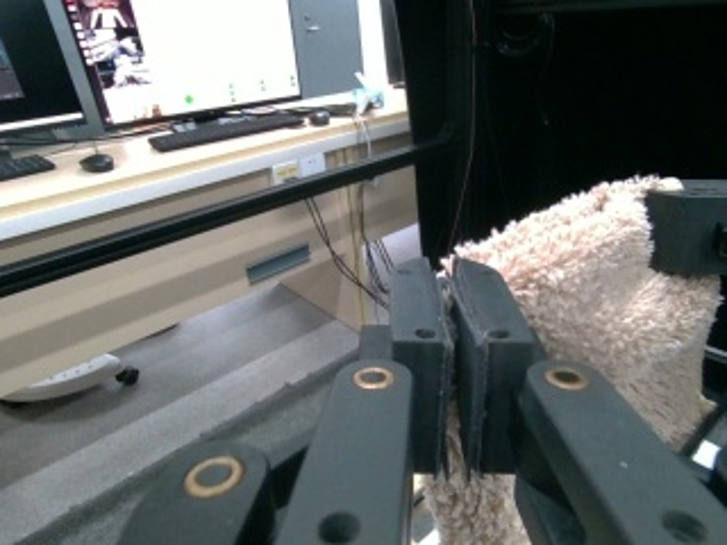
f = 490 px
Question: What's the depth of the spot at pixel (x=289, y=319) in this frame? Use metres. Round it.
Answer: 1.93 m

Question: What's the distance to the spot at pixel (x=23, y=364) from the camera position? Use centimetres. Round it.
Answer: 117 cm

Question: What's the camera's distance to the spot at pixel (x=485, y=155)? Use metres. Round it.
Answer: 1.34 m

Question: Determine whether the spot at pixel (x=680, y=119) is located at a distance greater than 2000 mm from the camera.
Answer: No

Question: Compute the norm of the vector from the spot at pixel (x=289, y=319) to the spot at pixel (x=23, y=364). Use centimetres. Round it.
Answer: 91 cm

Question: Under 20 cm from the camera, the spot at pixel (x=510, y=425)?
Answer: Yes

